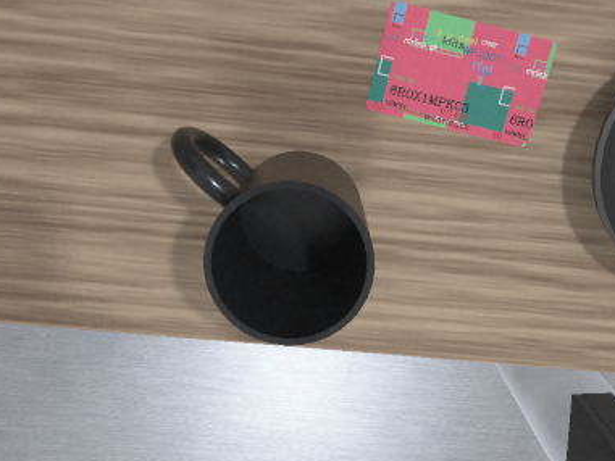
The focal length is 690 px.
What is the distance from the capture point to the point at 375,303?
1.237ft

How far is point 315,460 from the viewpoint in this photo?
1.139 metres

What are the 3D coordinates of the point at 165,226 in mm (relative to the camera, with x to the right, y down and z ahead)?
(-75, -2, 371)

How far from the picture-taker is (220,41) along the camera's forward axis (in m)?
0.348

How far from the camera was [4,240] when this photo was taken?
0.375 meters

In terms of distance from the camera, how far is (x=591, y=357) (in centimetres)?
38.1

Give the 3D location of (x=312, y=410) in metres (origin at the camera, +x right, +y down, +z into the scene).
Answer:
(0.008, 0.292, 1.119)

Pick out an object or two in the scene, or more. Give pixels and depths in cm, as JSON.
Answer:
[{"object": "mug", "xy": [281, 240], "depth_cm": 36.6}, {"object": "card", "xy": [460, 74], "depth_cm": 34.8}]

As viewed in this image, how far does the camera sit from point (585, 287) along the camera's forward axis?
0.372 meters

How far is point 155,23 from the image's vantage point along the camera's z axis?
348mm

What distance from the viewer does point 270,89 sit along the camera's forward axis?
1.158 feet

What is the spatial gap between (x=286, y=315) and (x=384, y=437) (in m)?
0.889
